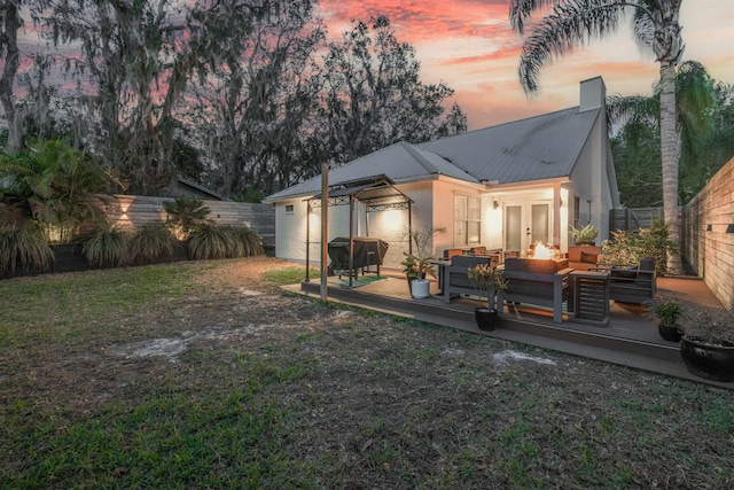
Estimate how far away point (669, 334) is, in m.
3.449
